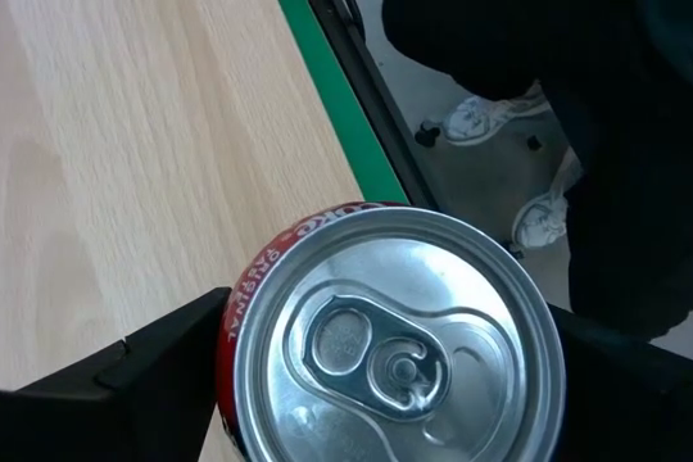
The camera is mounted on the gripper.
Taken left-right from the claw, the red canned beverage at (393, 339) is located 0.3 centimetres right.
